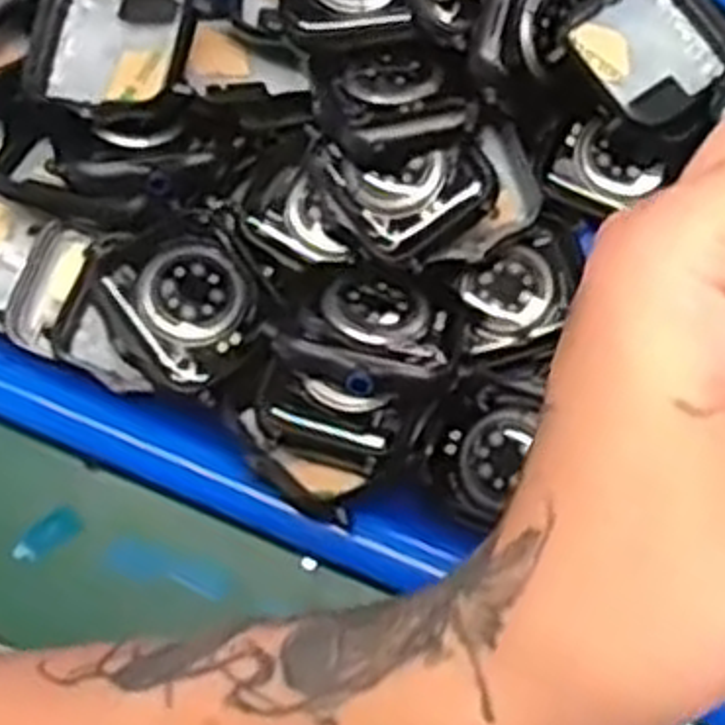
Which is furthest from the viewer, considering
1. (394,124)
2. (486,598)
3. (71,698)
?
(394,124)

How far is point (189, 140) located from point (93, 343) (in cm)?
5.7

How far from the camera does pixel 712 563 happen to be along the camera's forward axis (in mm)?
183

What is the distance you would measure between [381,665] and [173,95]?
158 mm

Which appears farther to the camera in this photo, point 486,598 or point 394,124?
point 394,124

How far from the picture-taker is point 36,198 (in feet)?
1.05

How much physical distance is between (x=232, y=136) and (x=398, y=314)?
7.1cm

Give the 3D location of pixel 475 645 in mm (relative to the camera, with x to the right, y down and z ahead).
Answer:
(19, 47, 208)

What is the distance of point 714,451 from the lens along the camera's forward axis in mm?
187

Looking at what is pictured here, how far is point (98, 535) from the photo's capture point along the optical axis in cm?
32.4

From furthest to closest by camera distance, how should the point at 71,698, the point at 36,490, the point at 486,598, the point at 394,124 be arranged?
1. the point at 36,490
2. the point at 394,124
3. the point at 71,698
4. the point at 486,598

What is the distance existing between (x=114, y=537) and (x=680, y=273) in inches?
7.04

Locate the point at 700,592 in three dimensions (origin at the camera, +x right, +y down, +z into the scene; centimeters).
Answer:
(5.1, 3.5, 18.5)

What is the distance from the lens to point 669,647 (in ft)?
0.62

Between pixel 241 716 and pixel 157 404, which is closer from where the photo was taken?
pixel 241 716

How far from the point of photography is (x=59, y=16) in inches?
12.62

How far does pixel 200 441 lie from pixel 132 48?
0.345 feet

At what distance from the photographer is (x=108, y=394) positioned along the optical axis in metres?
0.31

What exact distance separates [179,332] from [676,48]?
0.472 ft

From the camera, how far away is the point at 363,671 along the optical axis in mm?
216

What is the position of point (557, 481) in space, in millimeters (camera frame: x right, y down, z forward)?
(32, 19, 203)

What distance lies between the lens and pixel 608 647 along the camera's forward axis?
19.3 centimetres

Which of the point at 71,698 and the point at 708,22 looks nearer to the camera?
the point at 71,698
